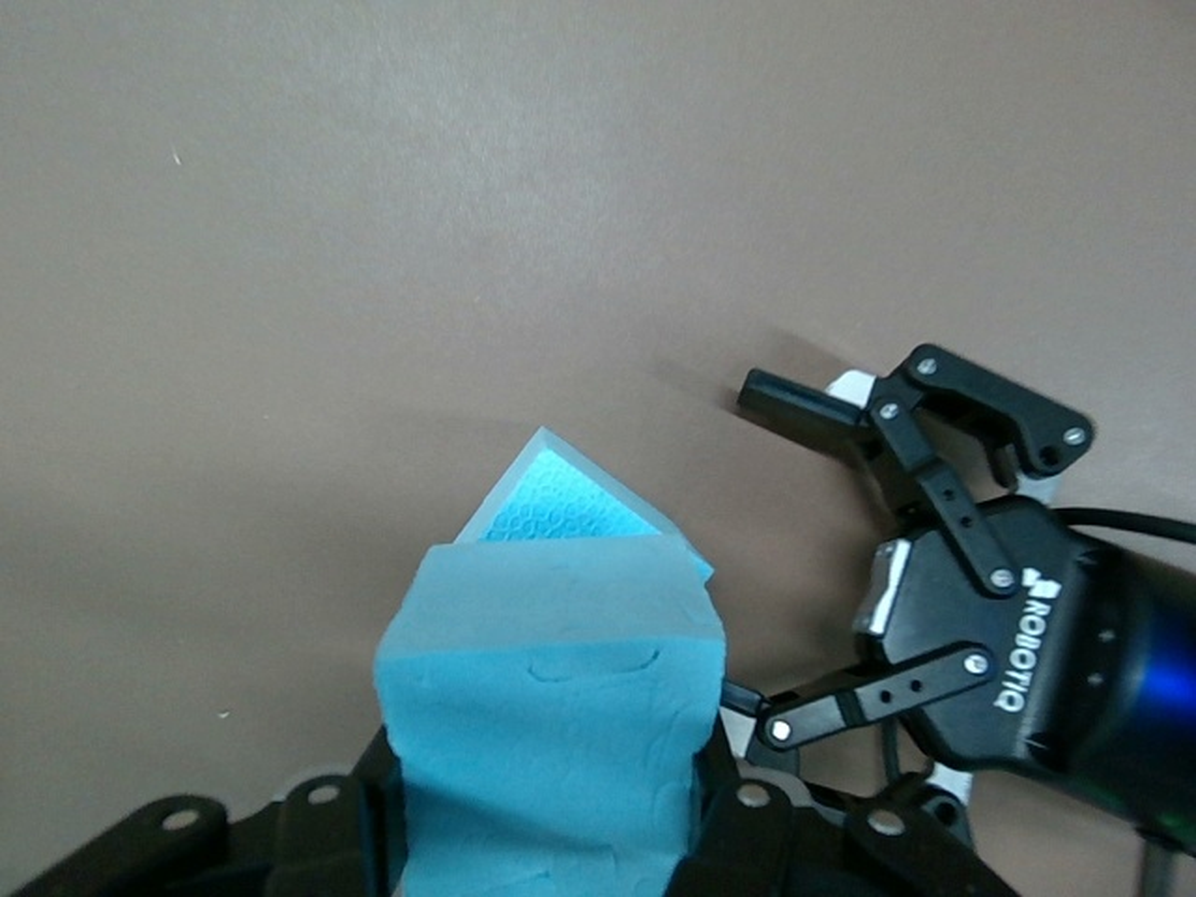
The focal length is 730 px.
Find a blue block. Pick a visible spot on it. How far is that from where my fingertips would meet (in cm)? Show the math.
Where the fingertips would meet: at (558, 730), depth ≈ 16.4 cm
Blue block: at (550, 671), depth ≈ 12.5 cm
Forward = object depth - fingertip depth = 12.5 - 16.4 = -3.9 cm
Right of the fingertips ≈ 0.1 cm
Down from the fingertips ≈ -2.5 cm
Straight-line distance = √(forward² + right² + down²) = √((-3.9)² + 0.1² + (-2.5)²) = 4.6 cm
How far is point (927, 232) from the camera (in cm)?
25.8
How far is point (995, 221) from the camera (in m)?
0.26
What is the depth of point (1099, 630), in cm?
19.5
